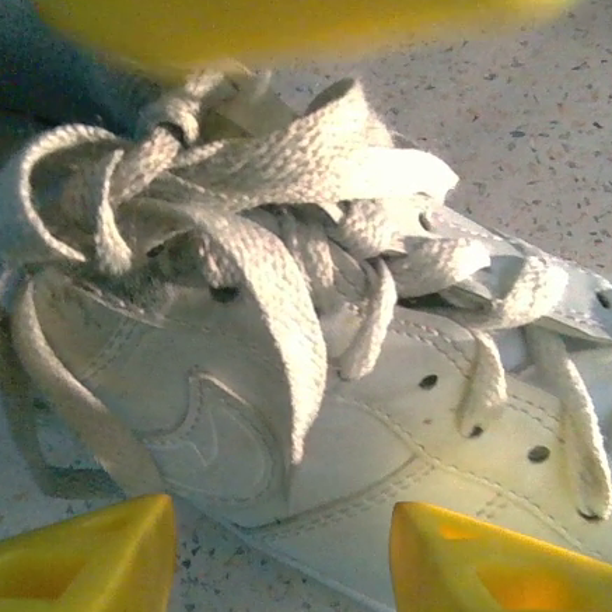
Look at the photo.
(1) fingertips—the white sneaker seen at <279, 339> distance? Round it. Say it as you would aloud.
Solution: Four centimetres
